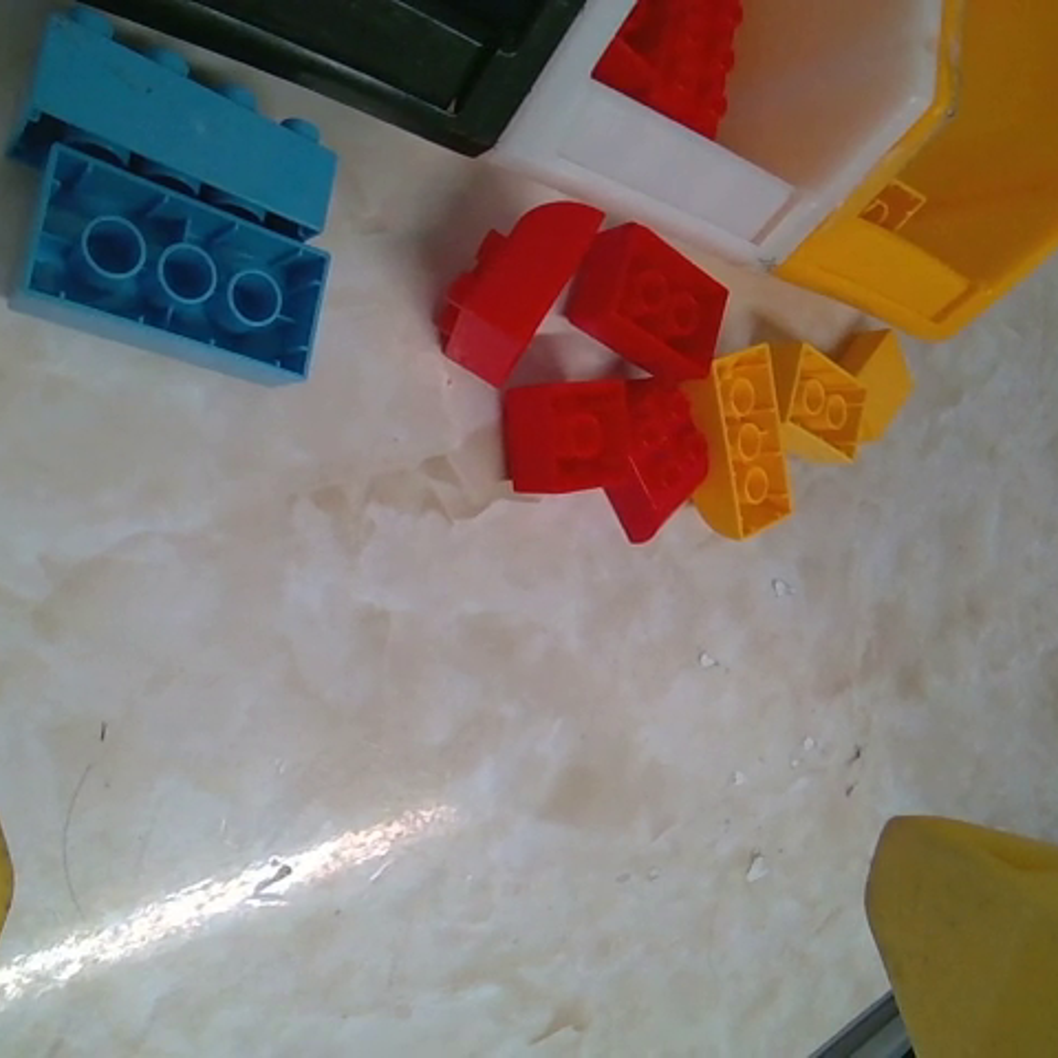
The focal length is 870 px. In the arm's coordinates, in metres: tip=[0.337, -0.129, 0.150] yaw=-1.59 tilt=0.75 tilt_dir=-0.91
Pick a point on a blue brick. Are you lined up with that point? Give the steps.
Blue brick: at (135, 263)
Going straight down, the gripper lands at: (100, 672)
Error right in the picture ≈ 0.000 m
Error up in the picture ≈ 0.090 m
Picture right, in the arm's axes = (cos(yaw), sin(yaw)) = (cos(-1.59), sin(-1.59)) = (-0.019, -1.000)
Picture up, in the arm's axes = (-sin(yaw), cos(yaw)) = (1.000, -0.019)
Move = error right × picture right + error up × picture up = 0.000 × (-0.019, -1.000) + 0.090 × (1.000, -0.019) = (0.090, -0.002) m
Target = tip + move = (0.337, -0.129) + (0.090, -0.002) = (0.427, -0.131) m
Distance to move = √(0.090² + (-0.002)²) = 0.090 m
Lined up (within 0.02 m)? 0.090 ≥ 0.02, so no
